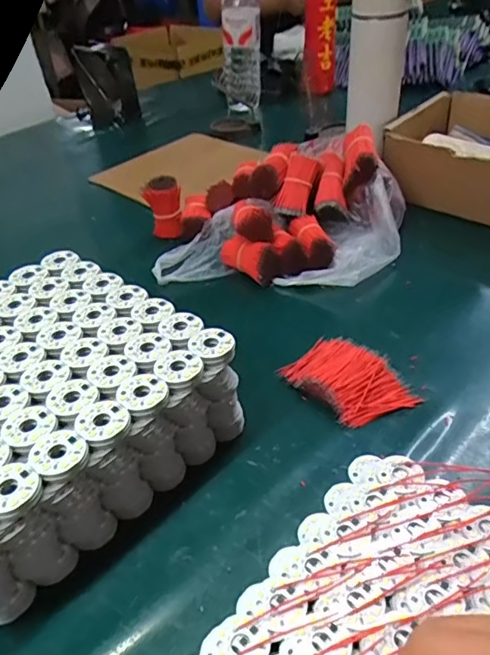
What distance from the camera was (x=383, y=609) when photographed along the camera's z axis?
0.29 metres

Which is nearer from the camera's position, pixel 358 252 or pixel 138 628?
pixel 138 628

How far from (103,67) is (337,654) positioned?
3.151ft

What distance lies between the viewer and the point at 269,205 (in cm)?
61.6

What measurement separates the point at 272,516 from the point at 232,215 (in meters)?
0.37

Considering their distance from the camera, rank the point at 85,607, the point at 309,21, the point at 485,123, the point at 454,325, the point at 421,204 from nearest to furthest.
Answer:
the point at 85,607 < the point at 454,325 < the point at 421,204 < the point at 485,123 < the point at 309,21

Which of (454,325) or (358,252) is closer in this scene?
(454,325)

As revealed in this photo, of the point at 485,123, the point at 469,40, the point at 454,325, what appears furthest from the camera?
the point at 469,40

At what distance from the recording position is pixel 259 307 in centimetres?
55.5

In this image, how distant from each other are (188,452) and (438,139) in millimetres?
521

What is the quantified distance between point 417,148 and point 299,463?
16.23 inches

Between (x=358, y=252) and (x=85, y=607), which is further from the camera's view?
(x=358, y=252)

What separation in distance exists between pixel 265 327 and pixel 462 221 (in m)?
0.29

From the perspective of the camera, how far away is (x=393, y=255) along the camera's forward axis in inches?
22.61

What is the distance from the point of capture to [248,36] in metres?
0.92

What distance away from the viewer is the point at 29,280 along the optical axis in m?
0.44

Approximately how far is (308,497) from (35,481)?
0.18 metres

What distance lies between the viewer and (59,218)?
189.4 cm

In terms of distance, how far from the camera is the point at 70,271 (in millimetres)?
447

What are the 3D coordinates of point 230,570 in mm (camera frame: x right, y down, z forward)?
(-9, 151, 320)

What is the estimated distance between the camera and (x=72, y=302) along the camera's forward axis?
410 millimetres

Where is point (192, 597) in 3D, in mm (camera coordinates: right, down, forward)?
(-31, 162, 307)

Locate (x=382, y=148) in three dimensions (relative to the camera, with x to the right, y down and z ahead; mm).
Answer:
(164, -211, 651)
